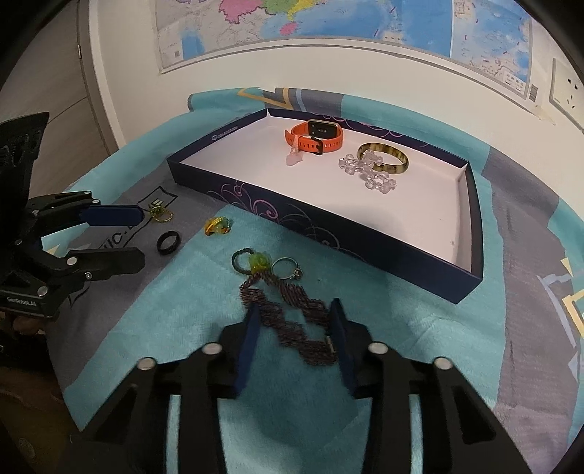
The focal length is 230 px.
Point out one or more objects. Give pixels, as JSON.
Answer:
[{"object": "silver ring", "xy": [287, 268]}, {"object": "dark beaded bracelet", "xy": [292, 313]}]

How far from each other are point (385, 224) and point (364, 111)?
0.797 feet

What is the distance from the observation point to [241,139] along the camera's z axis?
0.885 feet

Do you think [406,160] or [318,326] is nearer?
[318,326]

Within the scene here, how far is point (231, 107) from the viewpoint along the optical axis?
417mm

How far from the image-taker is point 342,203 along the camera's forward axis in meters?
0.18

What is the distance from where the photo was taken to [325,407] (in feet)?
0.30

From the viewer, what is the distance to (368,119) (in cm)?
29.7

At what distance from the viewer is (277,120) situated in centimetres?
29.5

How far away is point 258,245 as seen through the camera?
0.16m

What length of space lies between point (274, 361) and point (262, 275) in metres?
0.05

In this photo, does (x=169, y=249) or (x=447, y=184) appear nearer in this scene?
(x=169, y=249)

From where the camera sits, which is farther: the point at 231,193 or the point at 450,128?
the point at 450,128

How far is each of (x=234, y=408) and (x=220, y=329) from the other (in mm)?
47

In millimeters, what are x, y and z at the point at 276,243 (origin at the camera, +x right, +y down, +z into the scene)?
(-12, -6, 159)

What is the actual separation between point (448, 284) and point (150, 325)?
190 millimetres

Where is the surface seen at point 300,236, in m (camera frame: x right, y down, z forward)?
(0.005, -0.012, 0.162)

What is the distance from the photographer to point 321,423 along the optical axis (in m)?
0.09
